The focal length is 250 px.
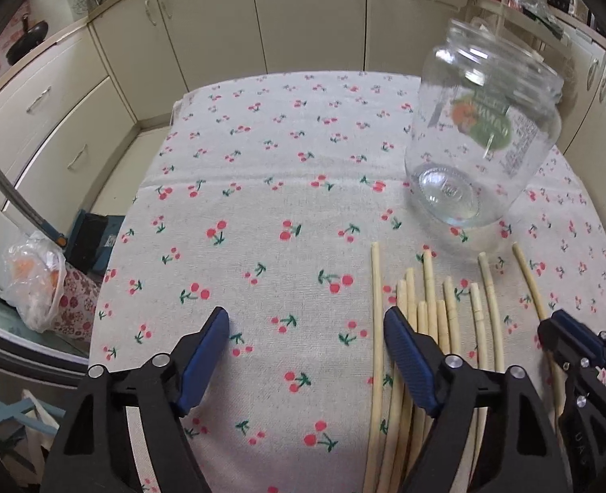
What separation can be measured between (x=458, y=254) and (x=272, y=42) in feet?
3.10

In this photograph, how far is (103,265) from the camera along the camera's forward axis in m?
0.58

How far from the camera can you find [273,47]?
69.1cm

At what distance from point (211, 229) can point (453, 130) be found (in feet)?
0.50

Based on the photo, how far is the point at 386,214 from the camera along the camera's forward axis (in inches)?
6.00

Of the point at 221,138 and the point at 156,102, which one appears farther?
the point at 156,102

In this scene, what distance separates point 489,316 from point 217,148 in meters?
0.24

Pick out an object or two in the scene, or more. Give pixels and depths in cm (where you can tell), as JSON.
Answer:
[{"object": "cherry-print tablecloth", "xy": [266, 226], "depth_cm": 15.3}, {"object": "empty clear glass jar", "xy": [479, 145]}, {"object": "plastic bag", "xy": [45, 282]}]

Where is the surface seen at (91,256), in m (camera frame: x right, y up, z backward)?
(-0.655, -0.031, -0.557)

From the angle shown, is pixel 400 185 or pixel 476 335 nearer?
pixel 476 335

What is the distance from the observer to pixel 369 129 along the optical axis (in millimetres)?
197

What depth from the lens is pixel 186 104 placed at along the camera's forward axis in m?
0.25

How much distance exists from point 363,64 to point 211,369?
1.00 metres

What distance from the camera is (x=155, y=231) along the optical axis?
0.513ft

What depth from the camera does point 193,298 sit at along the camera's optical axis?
131 millimetres

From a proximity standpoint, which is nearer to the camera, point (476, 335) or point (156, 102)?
point (476, 335)

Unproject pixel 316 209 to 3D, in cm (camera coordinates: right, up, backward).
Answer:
(0.9, 2.4, -15.7)

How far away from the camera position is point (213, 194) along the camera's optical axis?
0.17m
